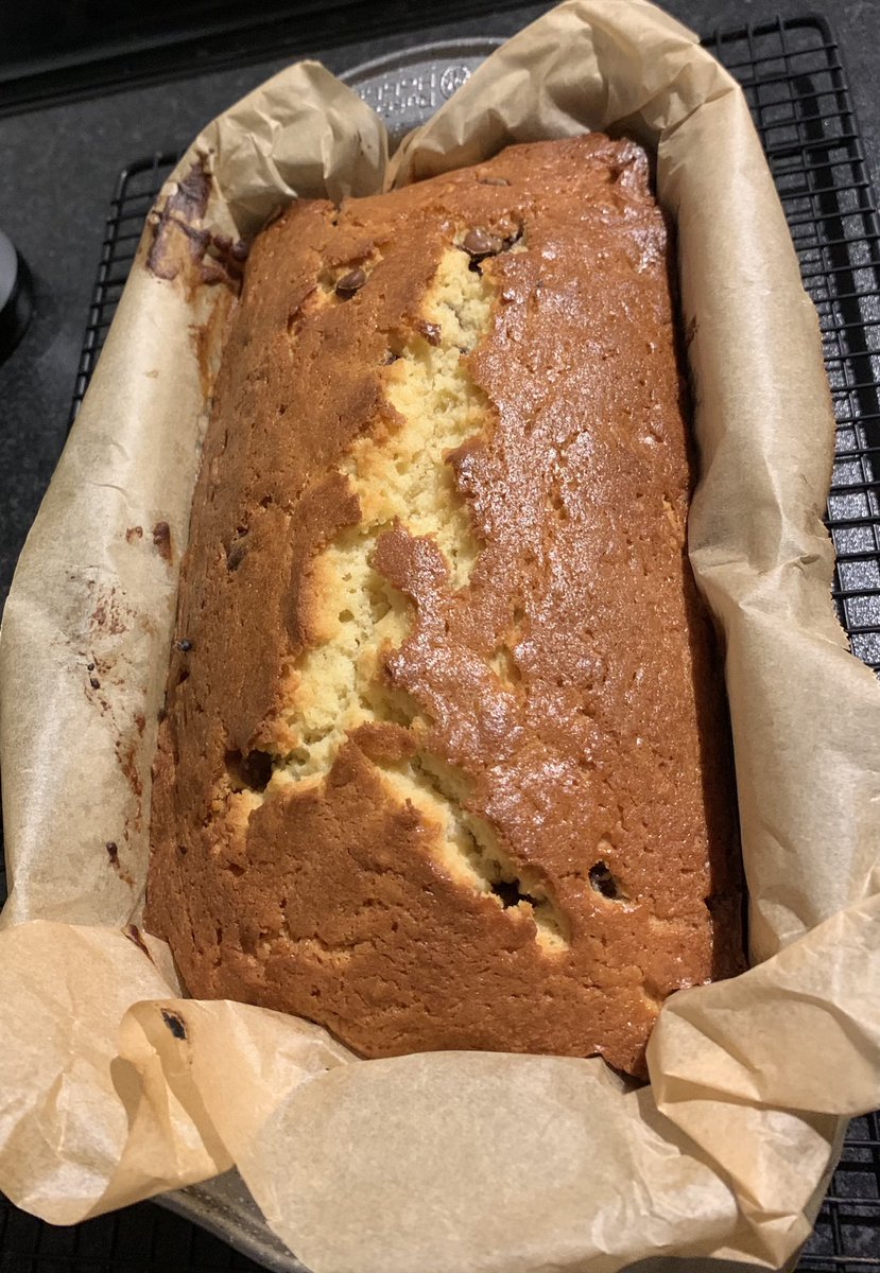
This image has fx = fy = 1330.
What's the minimum gripper opening that fits around the chocolate chip cake near (453,631)? -> 114mm.
